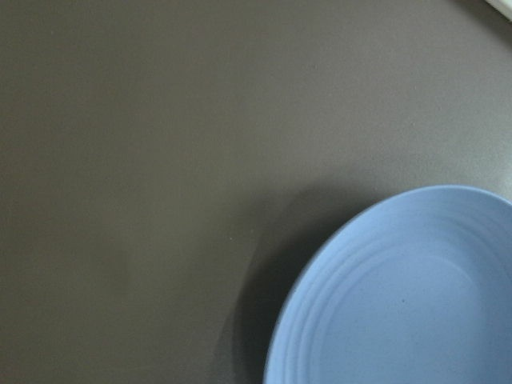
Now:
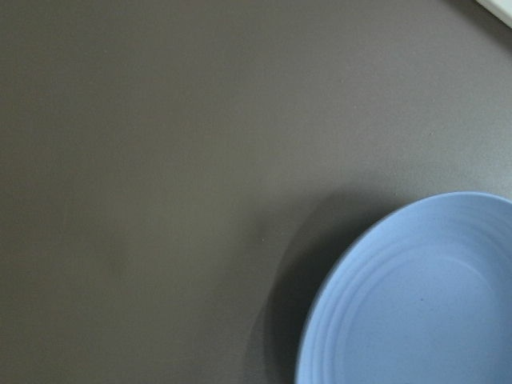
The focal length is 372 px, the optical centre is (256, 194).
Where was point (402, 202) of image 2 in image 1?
[381, 197]
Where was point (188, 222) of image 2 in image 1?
[147, 219]
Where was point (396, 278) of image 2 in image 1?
[375, 278]
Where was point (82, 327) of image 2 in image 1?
[29, 335]
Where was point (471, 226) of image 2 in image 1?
[455, 222]
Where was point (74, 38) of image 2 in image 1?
[16, 18]
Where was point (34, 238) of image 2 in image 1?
out of view
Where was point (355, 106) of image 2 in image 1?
[331, 94]
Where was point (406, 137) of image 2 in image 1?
[386, 127]
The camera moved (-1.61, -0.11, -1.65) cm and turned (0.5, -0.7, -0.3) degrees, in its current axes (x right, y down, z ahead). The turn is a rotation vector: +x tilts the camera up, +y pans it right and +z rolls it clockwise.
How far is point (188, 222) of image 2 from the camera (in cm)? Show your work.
In image 1: (147, 219)
Lens distortion: small
Without the rotation = (147, 219) rotated by (-0.5, 0.7, 0.3) degrees = (152, 222)
Disparity in x = 152 - 188 = -36 px
Pixels from centre = 152 - 256 = -104 px
Depth = (focal length * move right - pixels from centre * move ahead) / disparity = (372 * (-1.61) - (-104) * (-1.65)) / (-36) = (-598.92 - 171.6) / (-36) = -770.52 / (-36) = 21.4 cm
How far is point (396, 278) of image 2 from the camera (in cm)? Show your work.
In image 1: (375, 278)
Lens distortion: small
Without the rotation = (375, 278) rotated by (-0.5, 0.7, 0.3) degrees = (380, 282)
Disparity in x = 380 - 396 = -16 px
Pixels from centre = 380 - 256 = 124 px
Depth = (focal length * move right - pixels from centre * move ahead) / disparity = (372 * (-1.61) - 124 * (-1.65)) / (-16) = (-598.92 - (-204.6)) / (-16) = -394.32 / (-16) = 24.6 cm
